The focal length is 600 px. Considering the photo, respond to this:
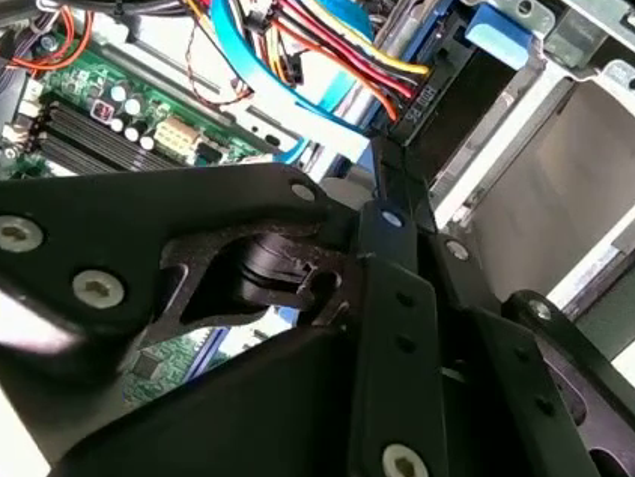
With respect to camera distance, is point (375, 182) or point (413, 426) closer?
point (413, 426)

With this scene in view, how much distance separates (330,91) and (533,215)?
0.108 metres

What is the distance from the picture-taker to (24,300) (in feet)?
0.220

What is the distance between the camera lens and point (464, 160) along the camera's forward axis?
17.2 cm

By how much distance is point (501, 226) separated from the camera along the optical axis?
294 mm

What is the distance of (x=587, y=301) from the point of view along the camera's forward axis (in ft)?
0.549

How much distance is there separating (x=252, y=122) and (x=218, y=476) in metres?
0.278

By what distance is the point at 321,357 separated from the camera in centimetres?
8.7

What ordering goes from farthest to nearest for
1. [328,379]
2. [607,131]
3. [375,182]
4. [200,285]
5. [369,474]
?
[607,131] → [375,182] → [200,285] → [328,379] → [369,474]

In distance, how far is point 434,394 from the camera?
3.06 inches

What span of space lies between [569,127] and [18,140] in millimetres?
282

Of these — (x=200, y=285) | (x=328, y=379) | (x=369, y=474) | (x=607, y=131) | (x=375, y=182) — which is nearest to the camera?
(x=369, y=474)

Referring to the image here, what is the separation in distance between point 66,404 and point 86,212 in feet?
0.084

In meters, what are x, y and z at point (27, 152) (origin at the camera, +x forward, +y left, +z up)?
(0.331, 0.158, 0.047)

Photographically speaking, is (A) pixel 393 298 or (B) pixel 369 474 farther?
(A) pixel 393 298

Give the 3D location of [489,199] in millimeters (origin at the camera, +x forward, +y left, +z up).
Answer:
(326, -96, 22)

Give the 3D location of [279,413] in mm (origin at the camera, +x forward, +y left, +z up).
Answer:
(75, 5, -22)

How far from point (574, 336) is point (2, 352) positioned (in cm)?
9.8

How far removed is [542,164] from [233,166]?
214mm

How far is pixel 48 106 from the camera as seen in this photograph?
0.324m

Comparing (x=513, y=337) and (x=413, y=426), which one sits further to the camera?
(x=513, y=337)

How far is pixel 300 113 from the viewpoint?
0.162 metres

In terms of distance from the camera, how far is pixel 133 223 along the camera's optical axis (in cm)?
8.5
